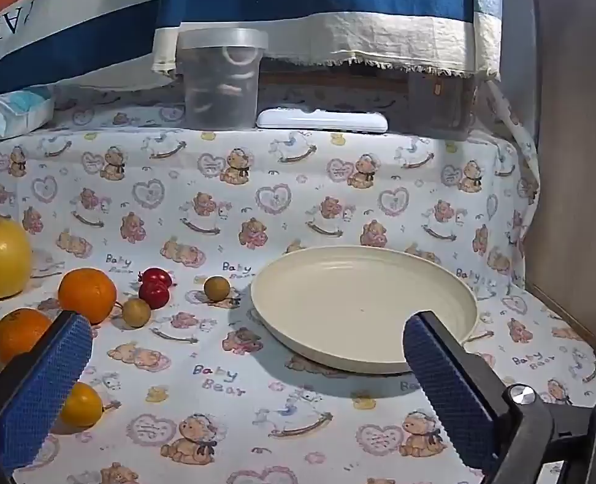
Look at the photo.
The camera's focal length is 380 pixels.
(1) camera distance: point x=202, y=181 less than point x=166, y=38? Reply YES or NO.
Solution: NO
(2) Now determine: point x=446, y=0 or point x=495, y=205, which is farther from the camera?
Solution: Between point x=446, y=0 and point x=495, y=205, the more distant from the lens is point x=495, y=205.
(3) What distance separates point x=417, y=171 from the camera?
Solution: Point x=417, y=171 has a depth from the camera of 39.2 cm.
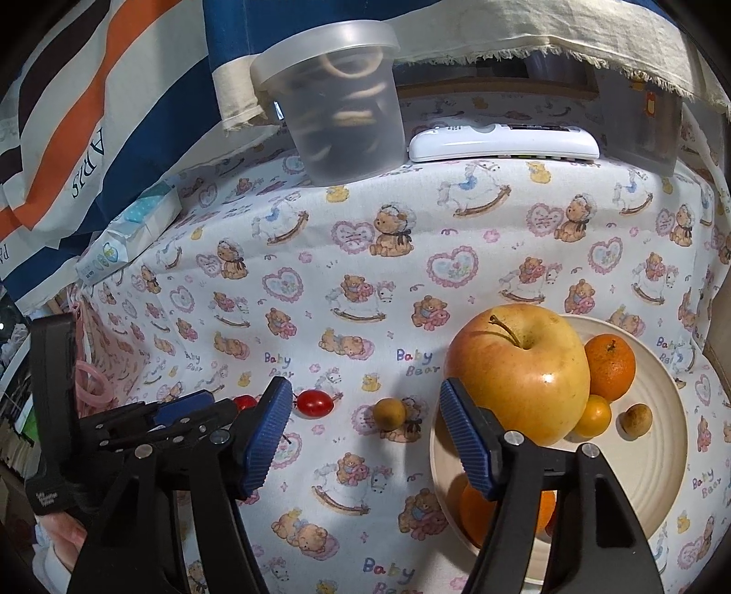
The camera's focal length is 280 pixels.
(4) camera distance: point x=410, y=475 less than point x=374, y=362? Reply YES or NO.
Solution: YES
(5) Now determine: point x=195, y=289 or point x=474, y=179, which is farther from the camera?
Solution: Between point x=195, y=289 and point x=474, y=179, the more distant from the lens is point x=195, y=289.
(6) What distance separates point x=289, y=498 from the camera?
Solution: Point x=289, y=498 has a depth from the camera of 15.8 cm.
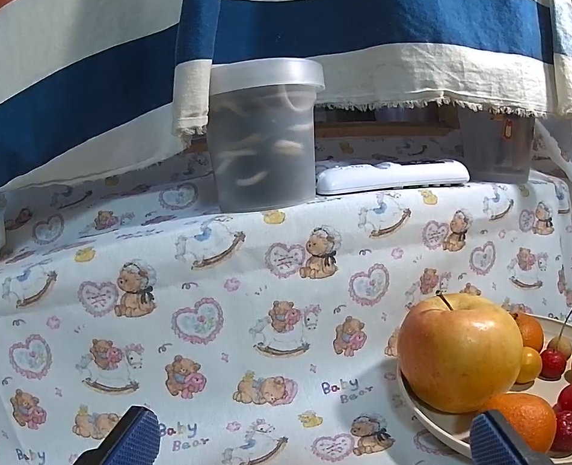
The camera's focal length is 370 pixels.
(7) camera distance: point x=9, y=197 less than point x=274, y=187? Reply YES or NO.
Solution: NO
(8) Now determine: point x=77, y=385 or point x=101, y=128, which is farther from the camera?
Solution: Between point x=77, y=385 and point x=101, y=128, the more distant from the lens is point x=101, y=128.
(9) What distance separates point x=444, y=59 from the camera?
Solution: Point x=444, y=59 has a depth from the camera of 25.7 cm.
